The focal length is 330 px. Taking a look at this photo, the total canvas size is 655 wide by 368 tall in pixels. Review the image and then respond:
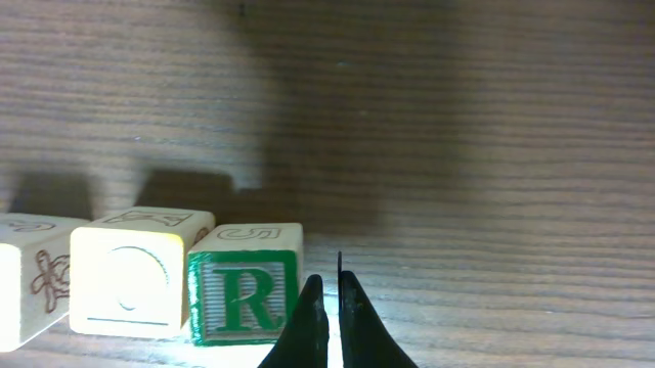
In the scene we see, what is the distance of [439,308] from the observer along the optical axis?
0.407ft

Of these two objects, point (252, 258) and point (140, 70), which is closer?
point (252, 258)

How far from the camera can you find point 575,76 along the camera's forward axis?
117 mm

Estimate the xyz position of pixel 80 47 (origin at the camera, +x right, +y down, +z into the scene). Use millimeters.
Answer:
(-81, -45, 109)

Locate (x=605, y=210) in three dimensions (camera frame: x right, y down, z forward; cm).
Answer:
(10.5, 1.0, 12.2)

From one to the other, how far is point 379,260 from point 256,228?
4.6cm

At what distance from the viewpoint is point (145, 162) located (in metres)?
0.114

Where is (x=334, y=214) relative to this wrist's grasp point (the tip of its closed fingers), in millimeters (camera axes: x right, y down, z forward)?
(4, -24, 24)

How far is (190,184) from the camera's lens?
116 millimetres

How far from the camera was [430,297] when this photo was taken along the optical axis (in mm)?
123

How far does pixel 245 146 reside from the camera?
0.115m

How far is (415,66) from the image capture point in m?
0.115

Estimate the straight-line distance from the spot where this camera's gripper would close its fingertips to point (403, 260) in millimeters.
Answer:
40

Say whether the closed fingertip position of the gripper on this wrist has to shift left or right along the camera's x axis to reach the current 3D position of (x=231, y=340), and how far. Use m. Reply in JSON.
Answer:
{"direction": "left", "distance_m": 0.025}

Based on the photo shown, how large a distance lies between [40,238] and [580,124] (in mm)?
179

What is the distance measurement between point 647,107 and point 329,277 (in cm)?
13.1

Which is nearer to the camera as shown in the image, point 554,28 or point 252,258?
point 252,258

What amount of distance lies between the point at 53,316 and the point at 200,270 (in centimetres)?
5.0

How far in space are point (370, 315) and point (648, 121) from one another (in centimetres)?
12.9

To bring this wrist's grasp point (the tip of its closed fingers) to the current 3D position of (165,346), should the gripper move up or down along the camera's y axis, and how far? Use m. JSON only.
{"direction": "down", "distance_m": 0.026}

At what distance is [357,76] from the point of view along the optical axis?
0.114m

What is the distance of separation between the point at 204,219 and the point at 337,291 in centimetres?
5.3

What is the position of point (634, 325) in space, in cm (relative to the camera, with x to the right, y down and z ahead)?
(12.0, 5.5, 12.8)

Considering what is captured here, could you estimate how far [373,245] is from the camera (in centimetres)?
12.1
